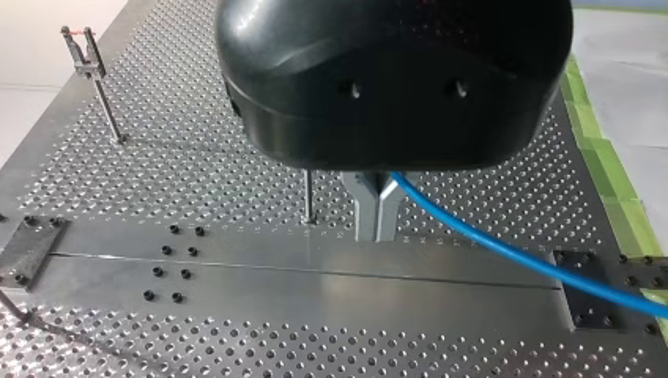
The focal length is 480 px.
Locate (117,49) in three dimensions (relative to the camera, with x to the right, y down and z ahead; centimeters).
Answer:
(-38.6, -26.8, 83.5)

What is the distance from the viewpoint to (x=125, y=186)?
62.2 cm

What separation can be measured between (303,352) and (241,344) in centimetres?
6.3

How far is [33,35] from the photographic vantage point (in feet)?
5.508

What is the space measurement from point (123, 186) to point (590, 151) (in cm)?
64.6

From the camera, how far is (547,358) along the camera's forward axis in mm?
481

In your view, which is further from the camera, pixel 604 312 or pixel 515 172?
pixel 515 172

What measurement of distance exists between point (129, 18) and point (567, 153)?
2.644ft

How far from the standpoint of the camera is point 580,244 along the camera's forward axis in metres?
0.578

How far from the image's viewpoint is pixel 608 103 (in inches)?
30.54

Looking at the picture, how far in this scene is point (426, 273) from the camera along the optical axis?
544mm

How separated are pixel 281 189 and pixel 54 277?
275 millimetres

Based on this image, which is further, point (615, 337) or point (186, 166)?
point (186, 166)

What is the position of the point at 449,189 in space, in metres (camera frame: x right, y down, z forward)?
(0.146, -0.019, 0.632)

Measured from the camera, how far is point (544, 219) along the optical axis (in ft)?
1.976

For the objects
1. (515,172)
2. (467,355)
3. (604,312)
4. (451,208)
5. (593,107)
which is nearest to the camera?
(467,355)

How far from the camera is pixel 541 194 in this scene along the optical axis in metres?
0.631

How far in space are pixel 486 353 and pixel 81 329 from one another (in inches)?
16.11

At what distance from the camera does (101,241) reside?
561mm

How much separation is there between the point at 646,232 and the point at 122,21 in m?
0.926

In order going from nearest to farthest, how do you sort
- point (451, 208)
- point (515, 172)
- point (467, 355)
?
point (467, 355) < point (451, 208) < point (515, 172)

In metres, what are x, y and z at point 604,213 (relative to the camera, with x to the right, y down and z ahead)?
(0.339, 0.012, 0.616)

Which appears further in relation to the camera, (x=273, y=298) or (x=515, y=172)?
(x=515, y=172)
